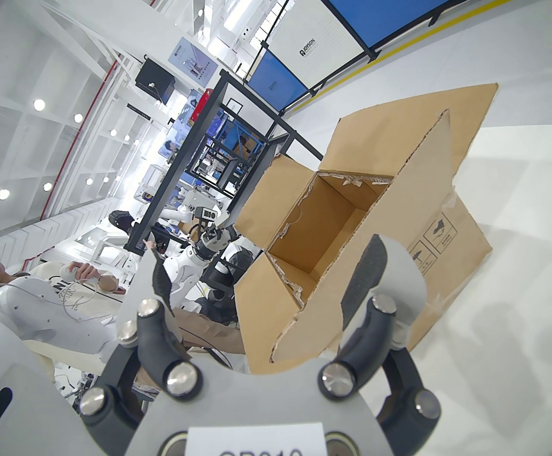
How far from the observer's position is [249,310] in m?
0.394

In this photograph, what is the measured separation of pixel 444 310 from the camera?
28.6 centimetres

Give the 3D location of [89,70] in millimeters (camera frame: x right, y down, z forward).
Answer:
(-3621, -3035, 3817)

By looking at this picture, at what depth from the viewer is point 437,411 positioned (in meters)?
0.057

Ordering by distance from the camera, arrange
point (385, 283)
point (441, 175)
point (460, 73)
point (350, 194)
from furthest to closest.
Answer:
point (460, 73) → point (350, 194) → point (441, 175) → point (385, 283)

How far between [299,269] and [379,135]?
0.344 meters

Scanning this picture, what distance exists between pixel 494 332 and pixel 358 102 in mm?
2403

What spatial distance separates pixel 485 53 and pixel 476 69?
0.131m

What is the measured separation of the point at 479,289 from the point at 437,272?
0.088 metres

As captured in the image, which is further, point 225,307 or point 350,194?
point 225,307

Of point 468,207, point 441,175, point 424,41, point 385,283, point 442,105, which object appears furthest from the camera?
point 424,41

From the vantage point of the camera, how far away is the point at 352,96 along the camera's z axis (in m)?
2.267

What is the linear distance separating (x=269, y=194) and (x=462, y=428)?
0.498 metres

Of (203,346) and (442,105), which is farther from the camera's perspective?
(203,346)

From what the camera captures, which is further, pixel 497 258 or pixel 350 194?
pixel 350 194

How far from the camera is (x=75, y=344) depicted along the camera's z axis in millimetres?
500

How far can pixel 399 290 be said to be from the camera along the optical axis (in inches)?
3.05

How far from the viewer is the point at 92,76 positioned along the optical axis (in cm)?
390.7

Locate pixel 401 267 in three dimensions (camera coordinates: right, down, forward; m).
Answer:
(0.050, 0.017, 0.080)

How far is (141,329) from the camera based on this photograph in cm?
7.2

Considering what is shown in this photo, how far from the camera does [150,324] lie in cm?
7.3

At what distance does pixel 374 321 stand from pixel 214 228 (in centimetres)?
51.9

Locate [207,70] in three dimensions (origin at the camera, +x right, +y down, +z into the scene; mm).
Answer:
(-1104, -2624, 3480)
